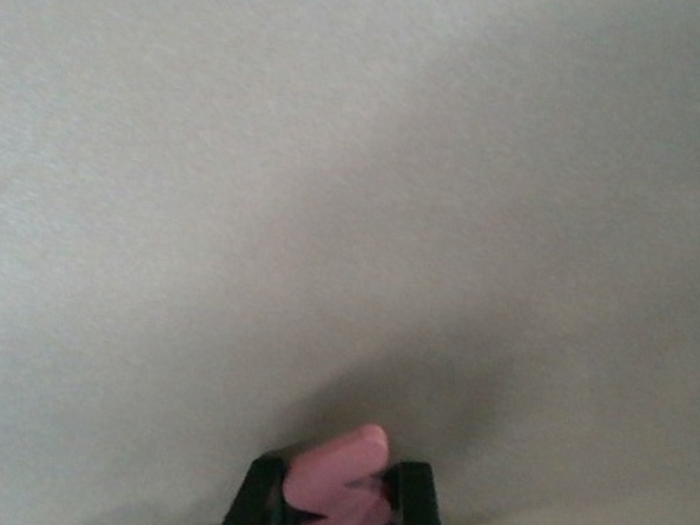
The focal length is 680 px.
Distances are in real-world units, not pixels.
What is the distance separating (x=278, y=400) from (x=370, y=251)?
0.04 m

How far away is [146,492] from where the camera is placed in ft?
0.51

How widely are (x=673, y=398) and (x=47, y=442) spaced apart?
14.3cm

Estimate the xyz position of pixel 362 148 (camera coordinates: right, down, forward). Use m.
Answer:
(0.003, -0.024, 0.142)

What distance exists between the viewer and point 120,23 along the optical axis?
0.14 metres

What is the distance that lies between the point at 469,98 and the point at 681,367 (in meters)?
0.08

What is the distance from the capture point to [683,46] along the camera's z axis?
0.450ft

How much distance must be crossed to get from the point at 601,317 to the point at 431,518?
0.06 metres

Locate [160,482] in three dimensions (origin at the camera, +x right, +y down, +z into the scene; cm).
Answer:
(-4.3, 5.1, 15.6)

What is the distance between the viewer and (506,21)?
13.7 centimetres

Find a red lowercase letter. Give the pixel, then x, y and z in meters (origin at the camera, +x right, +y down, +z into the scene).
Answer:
[337, 510], at (-0.002, 0.053, 0.145)

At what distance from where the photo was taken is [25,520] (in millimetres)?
158

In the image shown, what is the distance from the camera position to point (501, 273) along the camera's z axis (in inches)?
5.76

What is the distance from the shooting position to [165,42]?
0.459 feet

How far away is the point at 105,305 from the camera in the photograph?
0.15 meters
